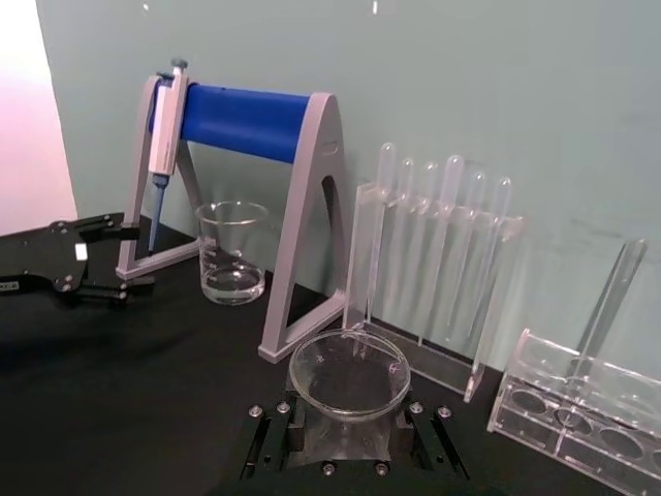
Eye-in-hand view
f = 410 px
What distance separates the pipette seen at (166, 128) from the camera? About 48.4cm
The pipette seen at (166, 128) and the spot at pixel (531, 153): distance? About 40.0cm
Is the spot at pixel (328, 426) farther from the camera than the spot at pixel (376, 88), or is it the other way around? The spot at pixel (376, 88)
